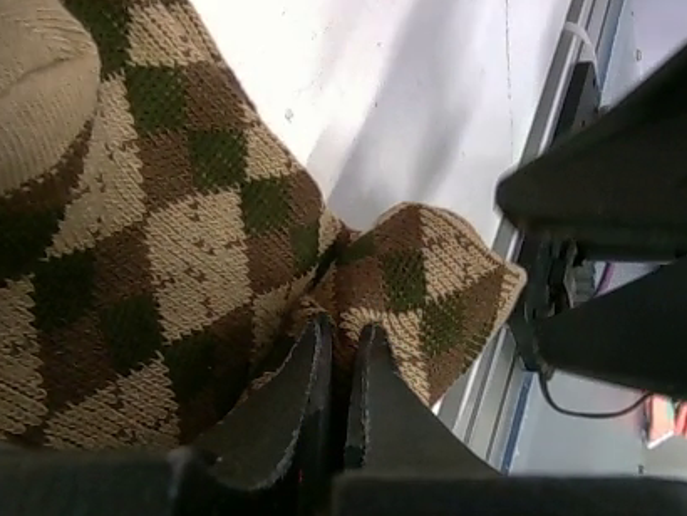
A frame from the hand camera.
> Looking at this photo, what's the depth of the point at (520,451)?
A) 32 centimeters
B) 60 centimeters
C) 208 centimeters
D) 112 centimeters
A) 32 centimeters
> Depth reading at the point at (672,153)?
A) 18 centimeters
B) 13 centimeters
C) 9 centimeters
B) 13 centimeters
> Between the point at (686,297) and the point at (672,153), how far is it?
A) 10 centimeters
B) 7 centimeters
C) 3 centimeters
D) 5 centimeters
B) 7 centimeters
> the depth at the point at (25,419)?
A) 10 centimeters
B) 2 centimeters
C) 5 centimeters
A) 10 centimeters
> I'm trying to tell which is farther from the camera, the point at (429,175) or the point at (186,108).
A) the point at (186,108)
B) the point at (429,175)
B) the point at (429,175)
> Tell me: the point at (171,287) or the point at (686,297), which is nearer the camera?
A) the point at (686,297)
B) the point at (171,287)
B) the point at (171,287)
